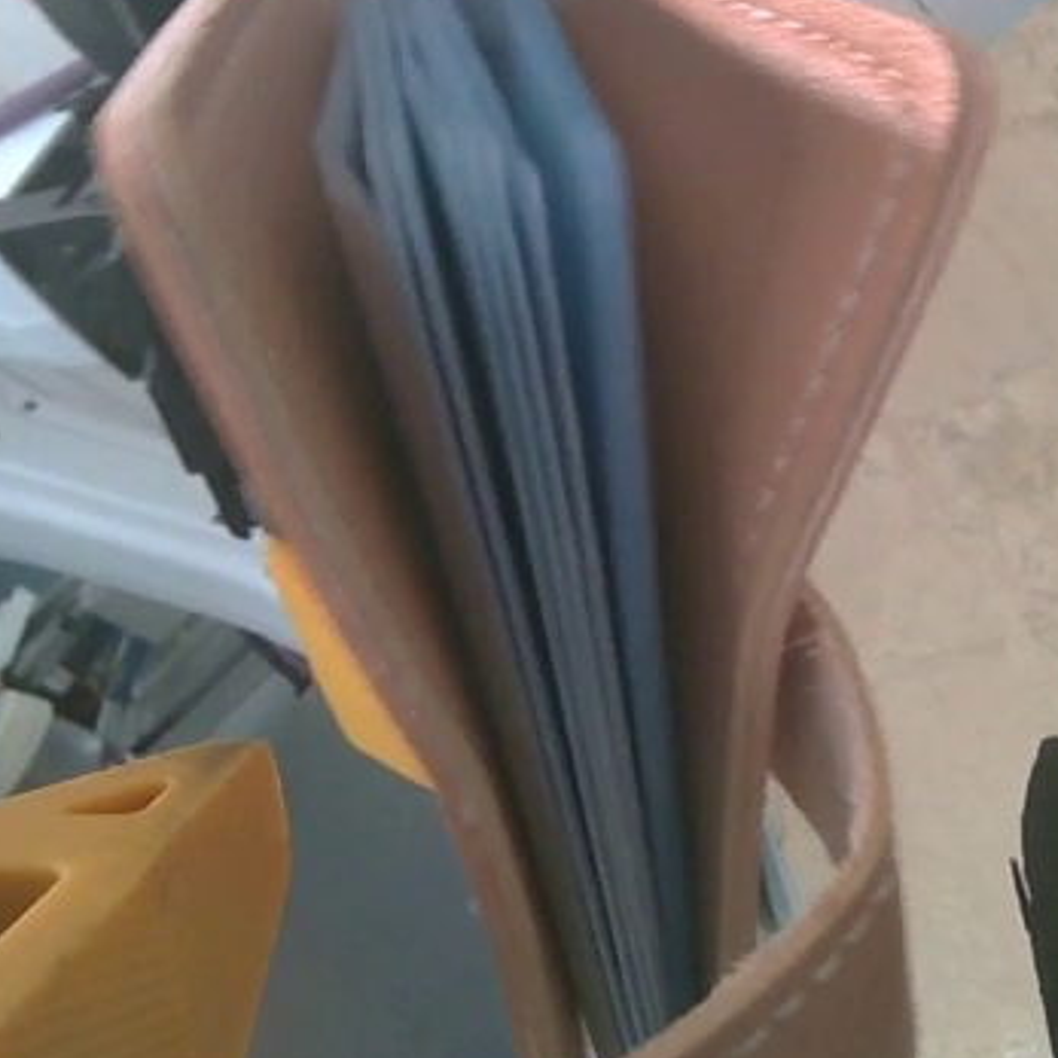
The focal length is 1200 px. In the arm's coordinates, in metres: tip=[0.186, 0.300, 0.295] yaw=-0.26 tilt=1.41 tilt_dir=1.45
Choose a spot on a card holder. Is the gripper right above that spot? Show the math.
Card holder: at (803, 126)
Where the gripper would land: (660, 794)
Error right in the image ≈ 0.039 m
Error up in the image ≈ 0.016 m
Image right, in the arm's axes = (cos(yaw), sin(yaw)) = (cos(-0.26), sin(-0.26)) = (0.966, -0.257)
Image up, in the arm's axes = (-sin(yaw), cos(yaw)) = (0.257, 0.966)
Move = error right × image right + error up × image up = 0.039 × (0.966, -0.257) + 0.016 × (0.257, 0.966) = (0.042, 0.005) m
Goal = tip + move = (0.186, 0.300) + (0.042, 0.005) = (0.228, 0.305) m
Length of the move = √(0.042² + 0.005²) = 0.042 m
Lined up (within 0.02 m)? 0.042 ≥ 0.02, so no
